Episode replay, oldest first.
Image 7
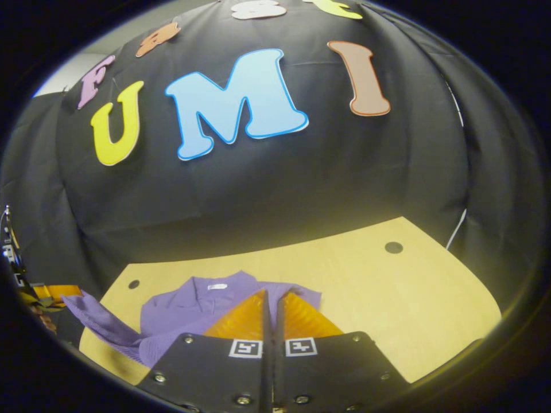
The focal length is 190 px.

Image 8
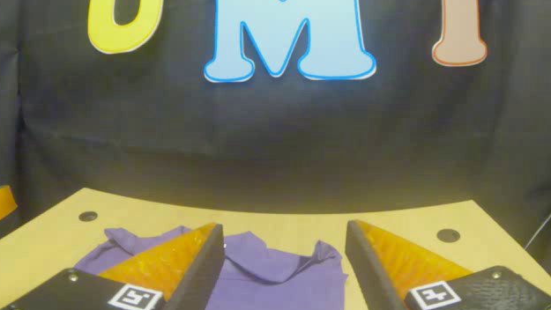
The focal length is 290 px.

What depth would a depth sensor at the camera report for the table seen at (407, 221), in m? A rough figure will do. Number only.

0.57

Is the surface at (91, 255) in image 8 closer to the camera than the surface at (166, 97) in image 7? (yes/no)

no

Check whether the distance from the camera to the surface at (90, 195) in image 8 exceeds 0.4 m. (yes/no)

yes

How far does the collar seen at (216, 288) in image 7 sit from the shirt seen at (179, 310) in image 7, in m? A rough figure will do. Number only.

0.13

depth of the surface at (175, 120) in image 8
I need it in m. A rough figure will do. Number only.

0.61

